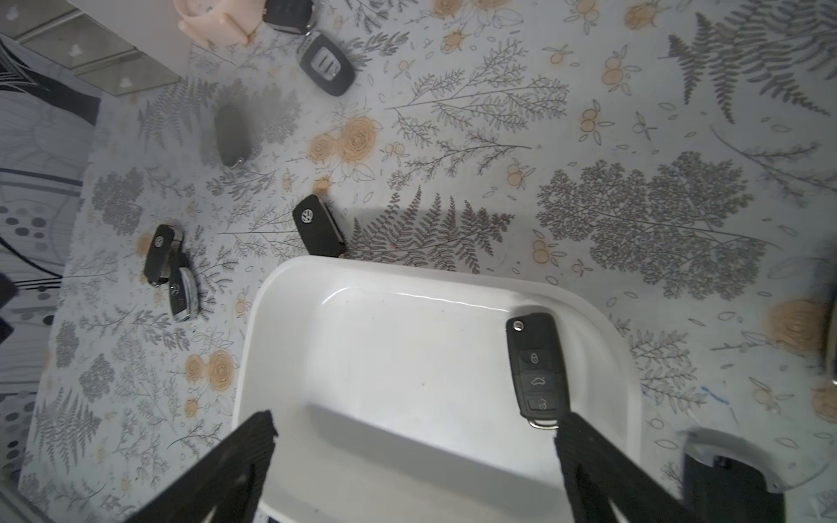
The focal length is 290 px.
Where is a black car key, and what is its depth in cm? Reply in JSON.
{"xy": [536, 356], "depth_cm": 19.1}
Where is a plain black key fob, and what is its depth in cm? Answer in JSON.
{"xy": [318, 229], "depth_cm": 26.8}
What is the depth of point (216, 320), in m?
0.32
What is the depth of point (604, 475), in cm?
7.2
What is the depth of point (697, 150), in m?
0.19
